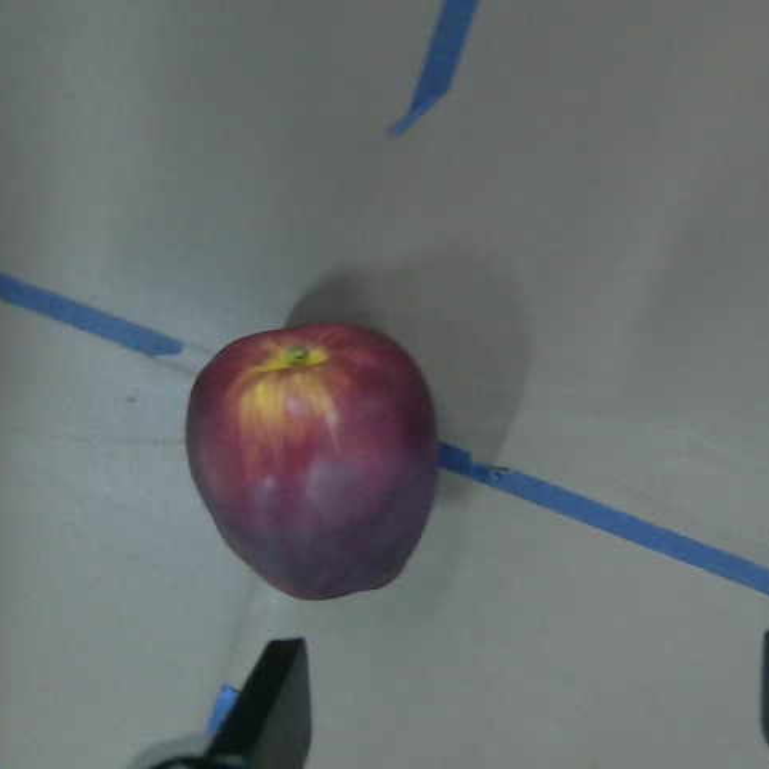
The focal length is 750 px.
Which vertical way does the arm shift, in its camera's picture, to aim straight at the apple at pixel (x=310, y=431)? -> up
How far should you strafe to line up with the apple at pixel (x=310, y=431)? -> left: 59mm
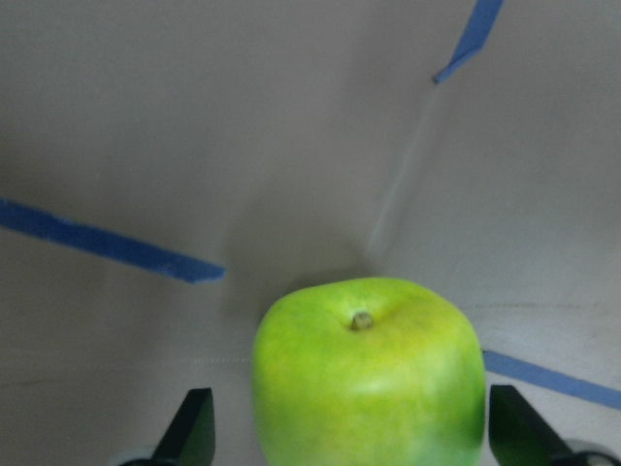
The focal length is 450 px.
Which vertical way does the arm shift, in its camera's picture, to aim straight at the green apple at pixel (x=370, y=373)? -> up
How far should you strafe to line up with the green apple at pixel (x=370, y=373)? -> right: 5mm
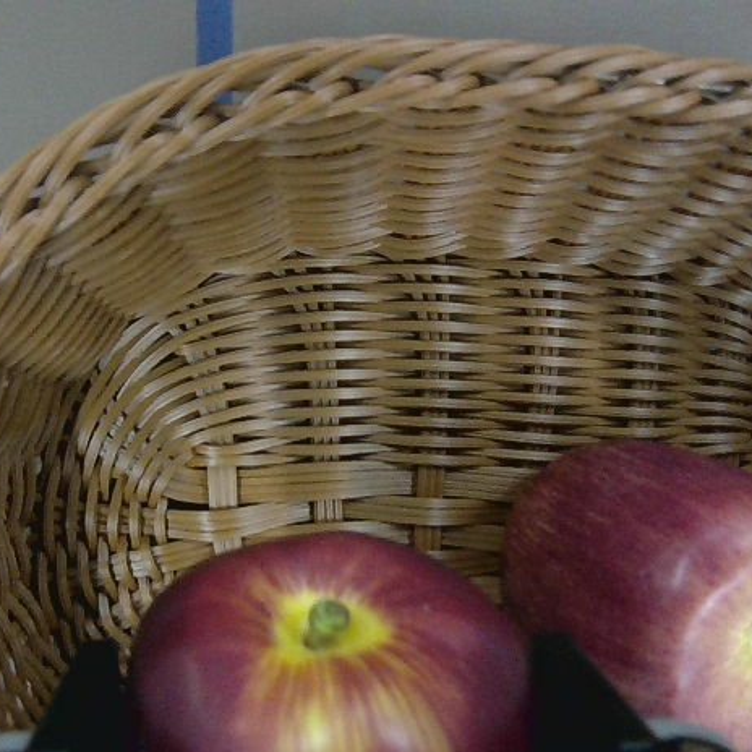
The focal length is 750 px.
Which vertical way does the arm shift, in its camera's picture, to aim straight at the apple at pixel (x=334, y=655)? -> up
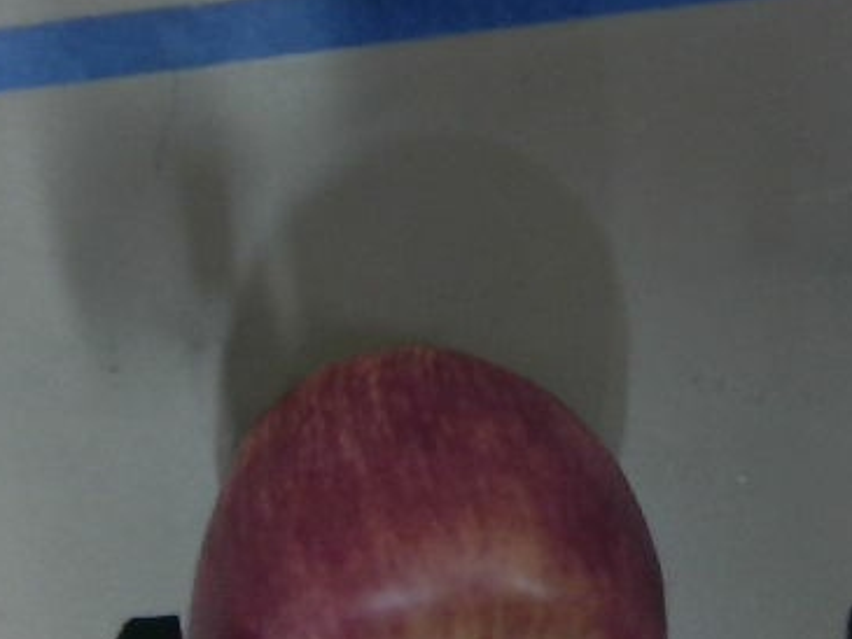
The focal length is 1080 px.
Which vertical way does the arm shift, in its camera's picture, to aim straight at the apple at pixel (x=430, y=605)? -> up
